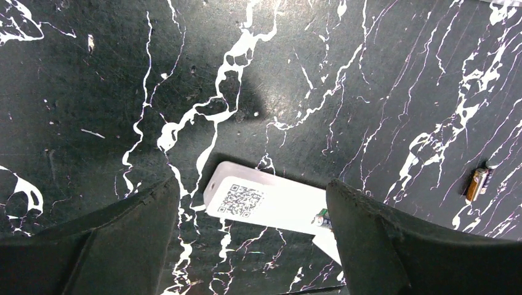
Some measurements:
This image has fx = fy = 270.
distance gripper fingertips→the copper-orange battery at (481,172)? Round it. 28 cm
